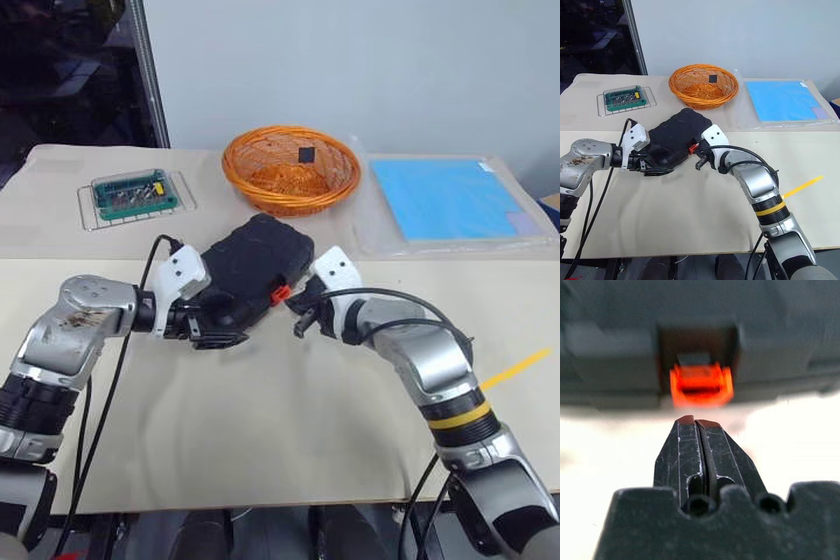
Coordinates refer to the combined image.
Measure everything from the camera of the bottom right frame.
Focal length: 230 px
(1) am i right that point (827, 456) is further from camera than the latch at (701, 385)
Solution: yes
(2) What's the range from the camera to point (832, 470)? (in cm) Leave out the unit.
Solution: 15.0
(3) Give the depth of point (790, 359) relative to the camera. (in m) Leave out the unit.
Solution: 0.119
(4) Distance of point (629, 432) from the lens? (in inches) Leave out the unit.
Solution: 5.8
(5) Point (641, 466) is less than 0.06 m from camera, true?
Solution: no
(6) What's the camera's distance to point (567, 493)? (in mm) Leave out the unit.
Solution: 125
